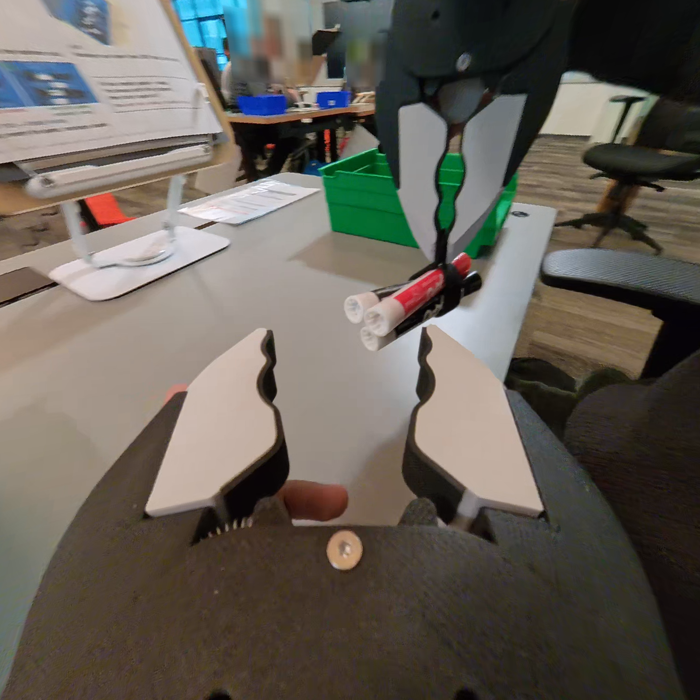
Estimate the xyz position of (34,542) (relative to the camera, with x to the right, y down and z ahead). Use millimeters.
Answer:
(-197, 120, 183)

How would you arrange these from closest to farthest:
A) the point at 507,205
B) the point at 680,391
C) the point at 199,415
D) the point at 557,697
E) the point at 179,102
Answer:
1. the point at 557,697
2. the point at 199,415
3. the point at 680,391
4. the point at 179,102
5. the point at 507,205

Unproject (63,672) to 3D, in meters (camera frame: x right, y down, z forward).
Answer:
(-0.040, 0.045, 0.041)

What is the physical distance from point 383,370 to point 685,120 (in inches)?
107.00

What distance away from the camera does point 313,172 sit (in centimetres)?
289.3

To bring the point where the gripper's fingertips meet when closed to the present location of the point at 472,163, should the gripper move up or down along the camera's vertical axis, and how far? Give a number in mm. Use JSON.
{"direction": "up", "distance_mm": 97}

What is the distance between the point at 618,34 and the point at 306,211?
0.528 metres

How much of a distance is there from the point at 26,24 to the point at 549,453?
544mm

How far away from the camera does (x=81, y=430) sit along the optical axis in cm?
24.3

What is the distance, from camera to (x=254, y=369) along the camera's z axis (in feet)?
0.324

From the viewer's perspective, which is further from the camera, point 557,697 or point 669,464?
point 669,464

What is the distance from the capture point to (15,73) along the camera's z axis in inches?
11.01

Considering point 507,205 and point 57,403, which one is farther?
point 507,205

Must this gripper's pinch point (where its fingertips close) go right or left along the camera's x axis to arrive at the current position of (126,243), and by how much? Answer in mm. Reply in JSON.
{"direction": "left", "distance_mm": 393}

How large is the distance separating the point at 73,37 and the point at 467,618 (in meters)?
0.553

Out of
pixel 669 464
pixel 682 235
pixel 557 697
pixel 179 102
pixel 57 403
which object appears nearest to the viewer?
pixel 557 697

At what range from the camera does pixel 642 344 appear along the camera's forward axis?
1345mm

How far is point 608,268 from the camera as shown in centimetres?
31.1

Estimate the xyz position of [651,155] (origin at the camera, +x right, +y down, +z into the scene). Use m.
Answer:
(1.781, -1.147, 1.735)

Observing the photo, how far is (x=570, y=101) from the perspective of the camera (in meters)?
4.584

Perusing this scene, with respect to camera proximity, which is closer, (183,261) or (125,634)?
(125,634)

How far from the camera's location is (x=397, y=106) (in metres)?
0.163

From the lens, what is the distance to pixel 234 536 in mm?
52

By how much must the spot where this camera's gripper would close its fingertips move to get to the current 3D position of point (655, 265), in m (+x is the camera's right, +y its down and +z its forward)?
(0.328, -0.081, 0.169)

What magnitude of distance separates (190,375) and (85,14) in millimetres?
413

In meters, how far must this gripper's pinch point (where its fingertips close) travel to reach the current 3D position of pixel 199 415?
0.080
